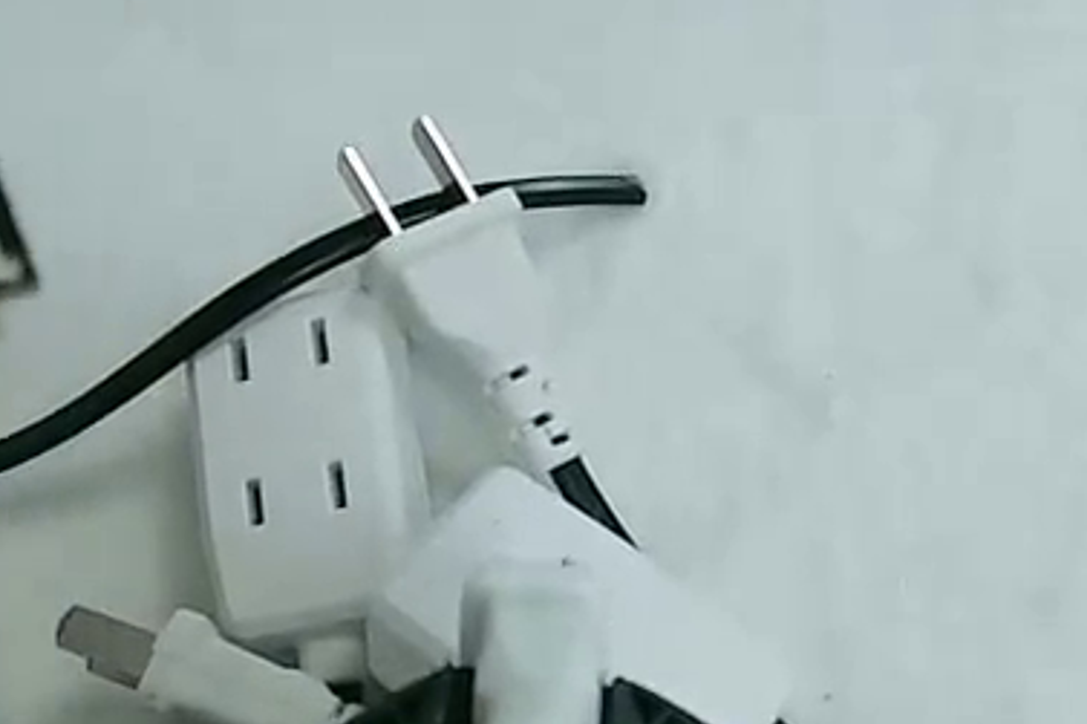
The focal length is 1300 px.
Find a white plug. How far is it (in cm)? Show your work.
Location: (309, 451)
Opposite edges: (290, 300), (335, 678)
Apparent size = sqrt((335 - 290)^2 + (678 - 300)^2) = 381 px
Physical size: about 5.5 cm
Depth = focal length * physical size / apparent size = 1300 * 5.5 / 381 = 18.8 cm
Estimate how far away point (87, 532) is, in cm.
19.9
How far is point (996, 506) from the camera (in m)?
0.184
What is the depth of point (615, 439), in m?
0.194
